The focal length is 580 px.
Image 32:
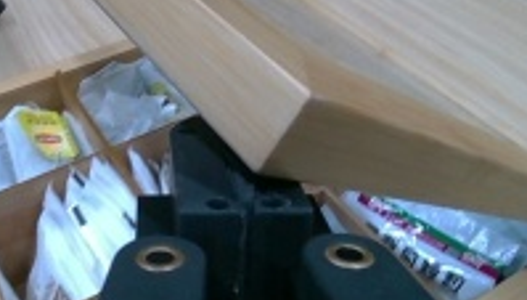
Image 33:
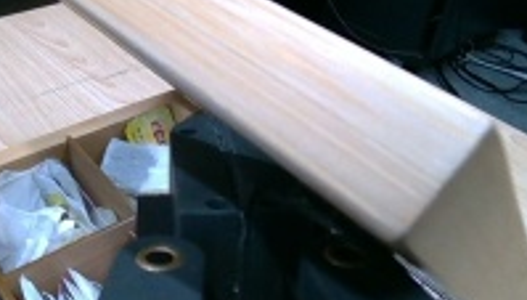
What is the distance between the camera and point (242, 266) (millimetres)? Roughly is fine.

82

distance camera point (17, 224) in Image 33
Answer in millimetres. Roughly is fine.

261

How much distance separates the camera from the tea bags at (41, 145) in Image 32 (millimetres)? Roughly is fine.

274

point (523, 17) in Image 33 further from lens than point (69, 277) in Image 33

Yes

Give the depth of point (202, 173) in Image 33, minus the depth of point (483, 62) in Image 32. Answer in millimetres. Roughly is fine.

-365

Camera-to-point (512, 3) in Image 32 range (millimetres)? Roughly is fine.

518

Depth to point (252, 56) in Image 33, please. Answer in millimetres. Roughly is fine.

72

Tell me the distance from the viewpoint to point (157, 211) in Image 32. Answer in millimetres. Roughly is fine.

90

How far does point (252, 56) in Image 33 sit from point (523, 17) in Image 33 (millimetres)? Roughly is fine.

2348

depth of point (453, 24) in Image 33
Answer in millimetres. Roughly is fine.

1809

